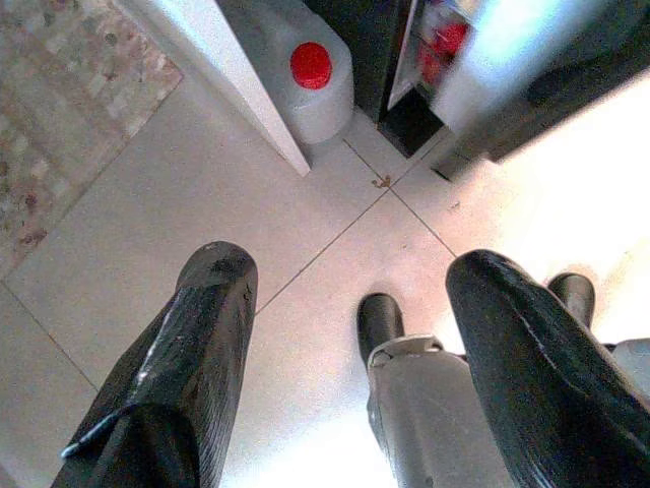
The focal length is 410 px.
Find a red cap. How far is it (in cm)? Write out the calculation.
Position in the image: (305, 71)
Opposite edges: (292, 71), (330, 61)
Span in the image = √((330 - 292)² + (71 - 61)²) = 39 px
Actual span ≈ 4.3 cm
Distance from the camera = focal length × actual span / span in the image = 410 × 4.3 / 39 = 45.2 cm
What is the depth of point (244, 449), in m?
0.662
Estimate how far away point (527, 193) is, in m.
0.631
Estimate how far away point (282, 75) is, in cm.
45.5
